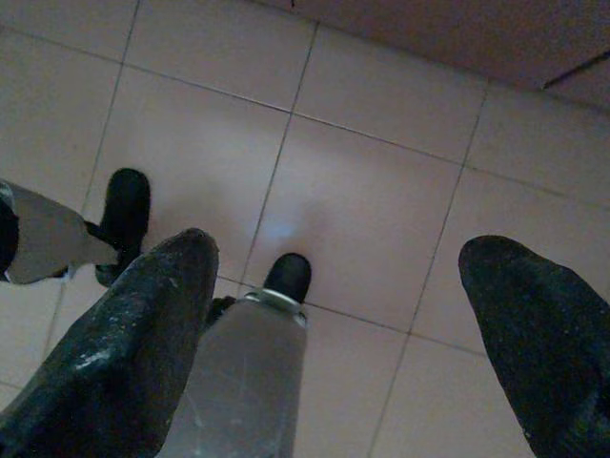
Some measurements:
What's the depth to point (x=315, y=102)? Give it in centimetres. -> The camera is 63.3 cm from point (x=315, y=102).
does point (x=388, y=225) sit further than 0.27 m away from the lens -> Yep.
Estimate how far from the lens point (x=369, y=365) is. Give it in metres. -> That's 0.656 m.
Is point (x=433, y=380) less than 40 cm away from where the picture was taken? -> Nope.
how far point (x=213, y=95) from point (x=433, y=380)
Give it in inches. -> It's about 24.0 in.
